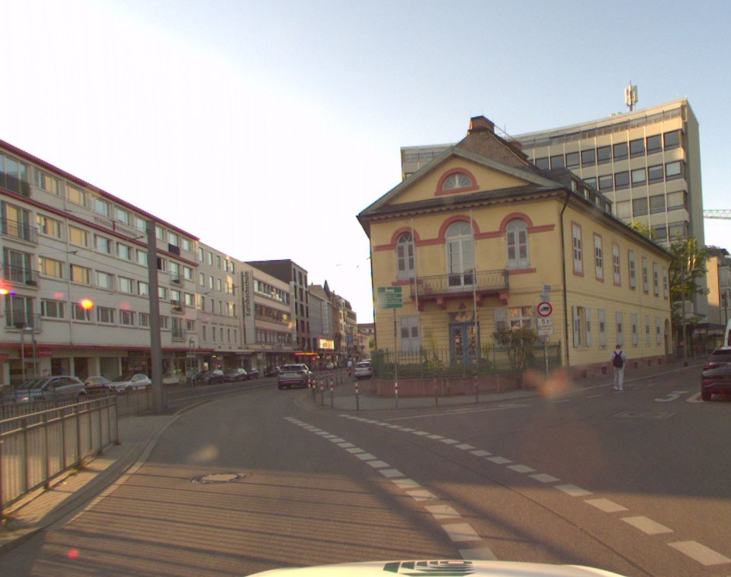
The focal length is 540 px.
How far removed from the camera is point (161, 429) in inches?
519

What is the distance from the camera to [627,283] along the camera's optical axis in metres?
33.5

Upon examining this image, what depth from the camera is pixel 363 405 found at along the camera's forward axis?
17375 millimetres

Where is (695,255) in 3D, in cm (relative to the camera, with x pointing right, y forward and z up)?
(3132, 4901, 315)

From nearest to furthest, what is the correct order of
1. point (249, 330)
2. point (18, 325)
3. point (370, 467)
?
point (370, 467), point (18, 325), point (249, 330)

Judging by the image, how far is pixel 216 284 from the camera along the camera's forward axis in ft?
225

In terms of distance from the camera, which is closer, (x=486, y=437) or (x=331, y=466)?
(x=331, y=466)

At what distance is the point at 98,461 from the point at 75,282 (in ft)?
126

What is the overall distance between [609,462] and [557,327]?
18.8m

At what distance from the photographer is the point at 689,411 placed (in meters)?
11.1

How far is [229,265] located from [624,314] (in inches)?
2076

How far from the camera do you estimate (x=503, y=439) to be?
9.00 meters

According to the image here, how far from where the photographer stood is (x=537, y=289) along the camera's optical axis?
82.1ft

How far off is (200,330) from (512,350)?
45092 millimetres

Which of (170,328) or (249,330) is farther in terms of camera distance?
(249,330)

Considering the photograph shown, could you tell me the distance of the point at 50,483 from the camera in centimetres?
683

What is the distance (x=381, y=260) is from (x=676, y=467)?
22765mm

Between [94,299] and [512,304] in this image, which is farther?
[94,299]

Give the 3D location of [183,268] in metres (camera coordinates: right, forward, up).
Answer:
(-18.90, 60.76, 1.79)

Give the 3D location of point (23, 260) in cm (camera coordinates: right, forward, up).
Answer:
(-2188, 3826, 160)

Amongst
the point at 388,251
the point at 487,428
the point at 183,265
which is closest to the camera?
the point at 487,428

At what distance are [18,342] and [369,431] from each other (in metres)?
33.2

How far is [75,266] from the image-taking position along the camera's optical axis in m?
43.1
